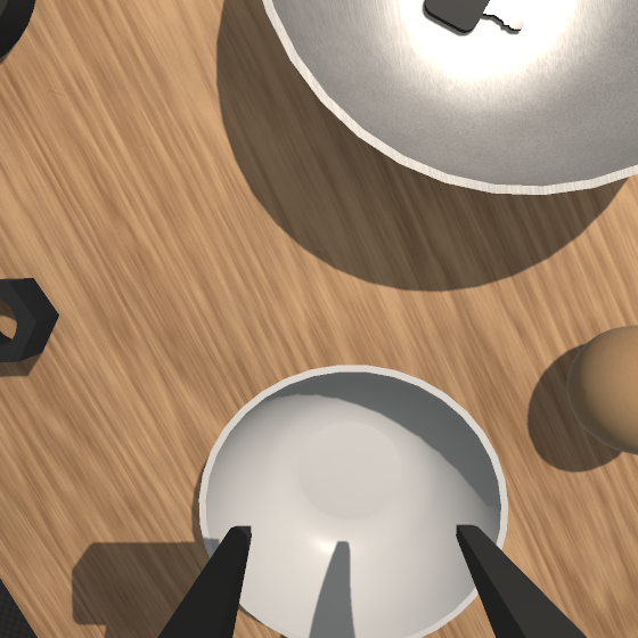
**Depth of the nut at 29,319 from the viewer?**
24.1 cm.

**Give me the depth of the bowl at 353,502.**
26.7 cm.

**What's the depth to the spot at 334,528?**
26.9 cm.

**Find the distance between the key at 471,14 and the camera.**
22.6 cm.

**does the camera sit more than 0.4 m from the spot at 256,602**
No.

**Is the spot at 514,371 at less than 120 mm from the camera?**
No.

